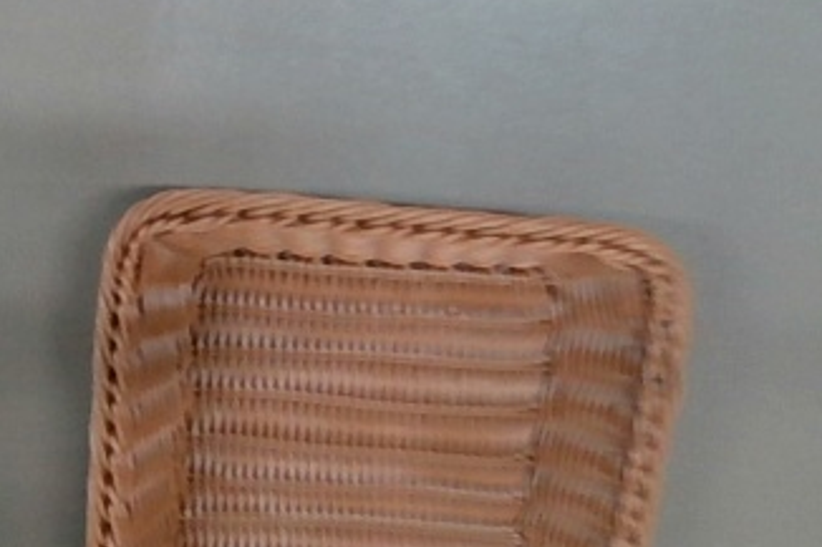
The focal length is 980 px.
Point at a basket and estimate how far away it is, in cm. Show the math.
Location: (366, 407)
Edges: (89, 508), (646, 539)
Span in the image = √((646 - 89)² + (539 - 508)²) = 558 px
Real span ≈ 24.2 cm
Depth = focal length × real span / span in the image = 980 × 24.2 / 558 = 42.5 cm
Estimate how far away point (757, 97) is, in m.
0.449
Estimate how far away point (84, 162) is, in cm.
44.9
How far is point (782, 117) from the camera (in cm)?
45.1
